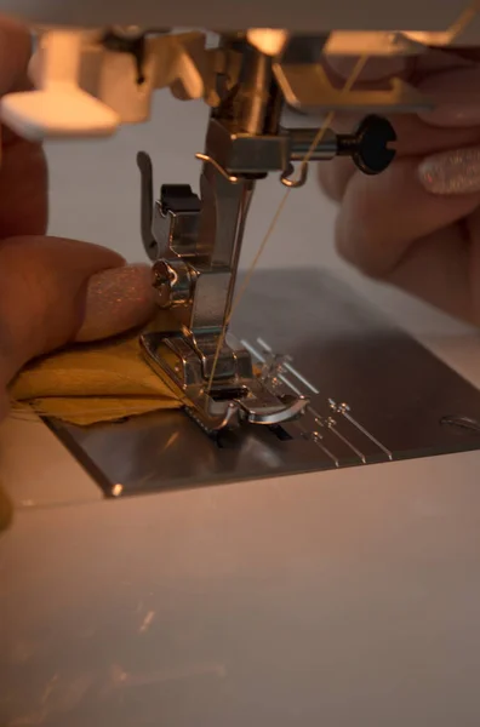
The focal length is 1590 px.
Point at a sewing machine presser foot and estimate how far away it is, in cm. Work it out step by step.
Location: (226, 385)
Edge pixels: (141, 342), (290, 421)
Size in pixels = sqrt((290 - 141)^2 + (421 - 342)^2) = 169 px
Actual size ≈ 3.0 cm
Depth = focal length * actual size / size in pixels = 1590 * 3.0 / 169 = 28.2 cm
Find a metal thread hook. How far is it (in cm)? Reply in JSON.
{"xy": [217, 167], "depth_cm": 26.6}
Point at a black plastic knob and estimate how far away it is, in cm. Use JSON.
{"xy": [370, 144], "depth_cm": 26.6}
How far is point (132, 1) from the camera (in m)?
0.223
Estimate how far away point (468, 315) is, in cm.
34.2
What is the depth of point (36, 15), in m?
0.222
